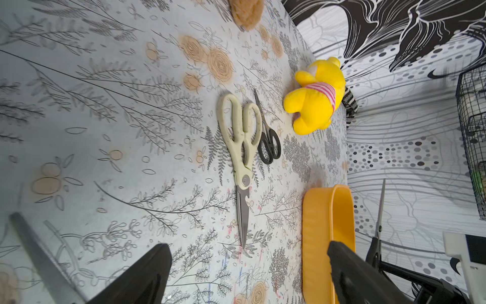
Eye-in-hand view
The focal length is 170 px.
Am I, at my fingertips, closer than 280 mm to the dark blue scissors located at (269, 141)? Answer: Yes.
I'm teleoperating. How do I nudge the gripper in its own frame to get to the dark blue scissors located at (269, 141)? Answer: Right 41 mm, down 30 mm, forward 210 mm.
